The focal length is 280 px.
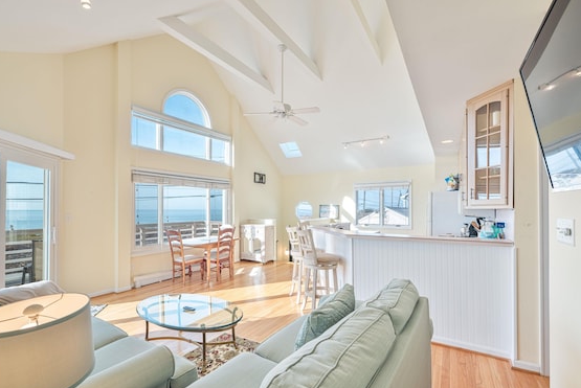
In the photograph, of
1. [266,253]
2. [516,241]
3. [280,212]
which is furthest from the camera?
[280,212]

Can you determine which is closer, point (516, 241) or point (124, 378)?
point (124, 378)

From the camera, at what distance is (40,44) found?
3.17 m

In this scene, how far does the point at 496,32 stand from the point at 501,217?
200cm

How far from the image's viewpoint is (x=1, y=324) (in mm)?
702

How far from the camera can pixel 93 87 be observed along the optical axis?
13.5 ft

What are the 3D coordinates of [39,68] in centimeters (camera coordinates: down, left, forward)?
(-152, 306, 342)

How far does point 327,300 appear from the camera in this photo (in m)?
1.57

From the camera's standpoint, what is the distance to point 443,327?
8.56 feet

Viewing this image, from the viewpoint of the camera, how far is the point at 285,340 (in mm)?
1719

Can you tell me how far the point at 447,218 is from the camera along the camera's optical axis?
5.38 meters

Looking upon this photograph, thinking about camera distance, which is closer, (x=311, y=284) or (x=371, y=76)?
(x=311, y=284)

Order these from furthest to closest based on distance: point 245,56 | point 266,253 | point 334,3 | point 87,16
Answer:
point 266,253 → point 245,56 → point 334,3 → point 87,16

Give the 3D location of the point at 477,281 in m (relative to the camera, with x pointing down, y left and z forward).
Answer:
(0.78, -1.65, 2.47)

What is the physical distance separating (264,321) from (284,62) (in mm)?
4395

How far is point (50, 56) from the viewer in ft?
11.8

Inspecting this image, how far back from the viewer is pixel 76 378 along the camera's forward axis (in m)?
0.72

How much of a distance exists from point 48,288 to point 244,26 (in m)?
4.82

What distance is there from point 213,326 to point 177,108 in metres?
4.62

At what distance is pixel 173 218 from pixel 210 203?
963 mm

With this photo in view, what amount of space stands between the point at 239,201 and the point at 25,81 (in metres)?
4.20

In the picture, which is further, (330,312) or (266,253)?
(266,253)

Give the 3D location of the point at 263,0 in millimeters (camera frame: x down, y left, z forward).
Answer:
(-2862, 410, 4274)
